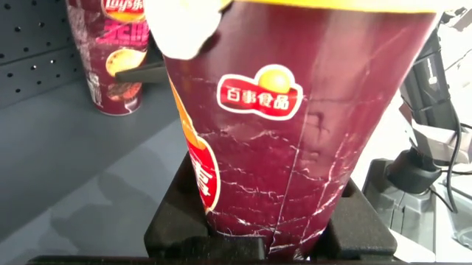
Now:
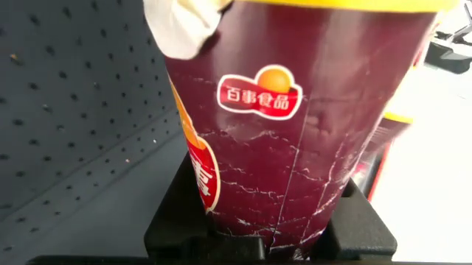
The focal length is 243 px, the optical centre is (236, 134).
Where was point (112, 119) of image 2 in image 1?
[42, 22]
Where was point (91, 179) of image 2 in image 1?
[12, 81]
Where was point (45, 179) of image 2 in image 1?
out of view
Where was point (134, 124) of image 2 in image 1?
[68, 37]
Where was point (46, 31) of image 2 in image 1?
out of view
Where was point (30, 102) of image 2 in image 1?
out of view
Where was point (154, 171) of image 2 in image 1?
[86, 91]
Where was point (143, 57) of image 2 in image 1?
out of view
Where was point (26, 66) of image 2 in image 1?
out of view
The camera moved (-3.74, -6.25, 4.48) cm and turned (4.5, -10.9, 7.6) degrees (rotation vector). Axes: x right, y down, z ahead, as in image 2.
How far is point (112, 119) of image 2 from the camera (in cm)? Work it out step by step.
Match in image 1: (42, 22)
Lens distortion: small
Without the rotation = (42, 22) rotated by (-4.5, 10.9, -7.6) degrees = (103, 76)
Shift in y = 76 - 119 = -43 px
Pixels from centre = 76 - 134 = -58 px
Depth = (focal length * move down - pixels from centre * move ahead) / shift = (243 * (-6.25) - (-58) * 4.48) / (-43) = (-1518.75 - (-259.84)) / (-43) = -1258.91 / (-43) = 29.3 cm
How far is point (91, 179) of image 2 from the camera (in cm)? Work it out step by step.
Match in image 1: (12, 81)
Lens distortion: small
Without the rotation = (12, 81) rotated by (-4.5, 10.9, -7.6) degrees = (84, 129)
Shift in y = 129 - 179 = -50 px
Pixels from centre = 129 - 134 = -5 px
Depth = (focal length * move down - pixels from centre * move ahead) / shift = (243 * (-6.25) - (-5) * 4.48) / (-50) = (-1518.75 - (-22.4)) / (-50) = -1496.35 / (-50) = 29.9 cm
